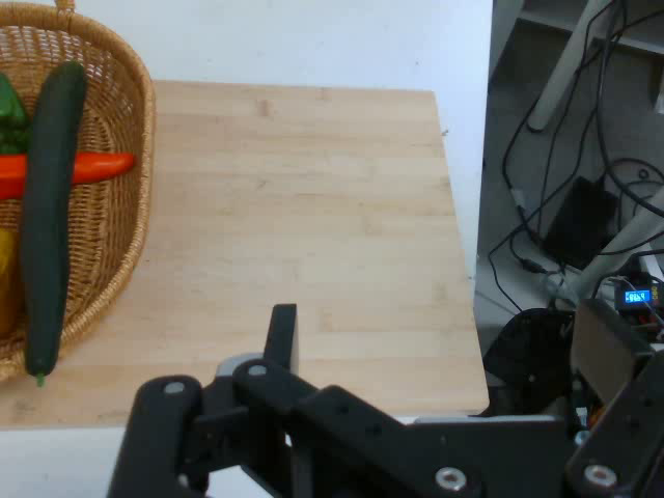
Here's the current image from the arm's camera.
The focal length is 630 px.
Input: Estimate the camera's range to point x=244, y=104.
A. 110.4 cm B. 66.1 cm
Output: B
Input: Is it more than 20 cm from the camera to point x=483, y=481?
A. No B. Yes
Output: A
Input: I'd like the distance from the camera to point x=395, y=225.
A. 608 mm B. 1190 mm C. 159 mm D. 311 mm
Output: A
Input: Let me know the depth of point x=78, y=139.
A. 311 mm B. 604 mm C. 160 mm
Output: B
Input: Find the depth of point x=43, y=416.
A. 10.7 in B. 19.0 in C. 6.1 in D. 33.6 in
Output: B
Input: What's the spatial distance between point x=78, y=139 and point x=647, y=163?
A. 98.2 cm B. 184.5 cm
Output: B
